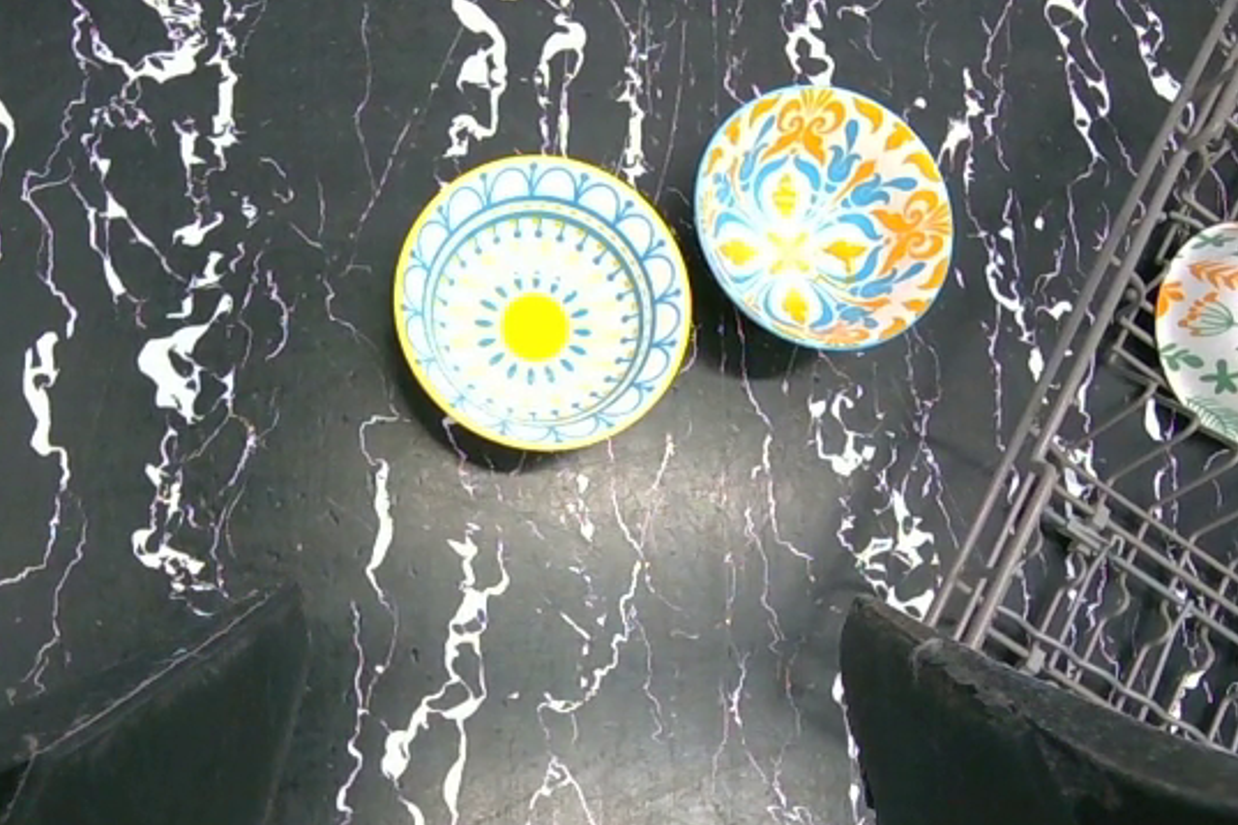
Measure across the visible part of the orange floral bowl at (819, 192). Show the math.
Physical span ≈ 11.9 cm
Edges: (824, 88), (824, 349)
Span in the image = 349 − 88 = 261 px
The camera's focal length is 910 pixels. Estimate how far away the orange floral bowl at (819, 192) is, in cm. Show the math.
Depth = focal length × physical span ÷ span in the image = 910 × 11.9 ÷ 261 = 41.5 cm
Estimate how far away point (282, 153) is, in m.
0.407
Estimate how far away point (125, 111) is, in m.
0.396
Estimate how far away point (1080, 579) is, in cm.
46.4
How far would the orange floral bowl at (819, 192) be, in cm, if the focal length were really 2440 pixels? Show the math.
Depth = focal length × physical span ÷ span in the image = 2440 × 11.9 ÷ 261 = 111.2 cm
